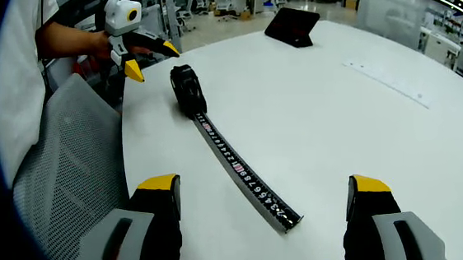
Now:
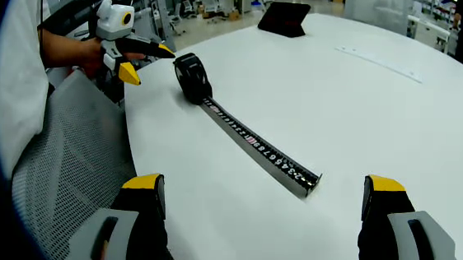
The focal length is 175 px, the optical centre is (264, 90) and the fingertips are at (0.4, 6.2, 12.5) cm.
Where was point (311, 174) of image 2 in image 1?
[293, 213]
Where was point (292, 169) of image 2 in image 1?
[275, 205]
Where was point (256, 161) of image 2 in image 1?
[241, 190]
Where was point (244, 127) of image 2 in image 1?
[233, 151]
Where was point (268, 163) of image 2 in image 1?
[251, 195]
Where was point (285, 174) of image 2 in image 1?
[267, 209]
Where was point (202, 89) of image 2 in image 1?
[196, 103]
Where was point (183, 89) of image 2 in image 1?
[178, 99]
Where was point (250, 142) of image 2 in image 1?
[237, 170]
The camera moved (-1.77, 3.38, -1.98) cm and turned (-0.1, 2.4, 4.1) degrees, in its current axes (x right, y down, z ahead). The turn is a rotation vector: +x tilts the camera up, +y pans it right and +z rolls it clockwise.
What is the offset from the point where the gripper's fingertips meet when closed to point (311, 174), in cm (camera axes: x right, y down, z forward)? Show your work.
Match in image 1: (293, 213)
Lens distortion: too large to triangulate
Depth ≈ 17.1 cm
Right of the camera ≈ 5.1 cm
Down from the camera ≈ 9.3 cm
Offset = (right, down, depth) − fingertips = (5.1, 9.3, 17.1) − (0.4, 6.2, 12.5) = (4.7, 3.1, 4.6) cm
Would closing now pinch that exact spot? no
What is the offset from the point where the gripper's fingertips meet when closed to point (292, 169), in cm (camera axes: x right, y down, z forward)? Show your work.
Match in image 1: (275, 205)
Lens distortion: too large to triangulate
Depth ≈ 18.2 cm
Right of the camera ≈ 3.1 cm
Down from the camera ≈ 9.0 cm
Offset = (right, down, depth) − fingertips = (3.1, 9.0, 18.2) − (0.4, 6.2, 12.5) = (2.7, 2.8, 5.7) cm
Would closing now pinch that exact spot? no
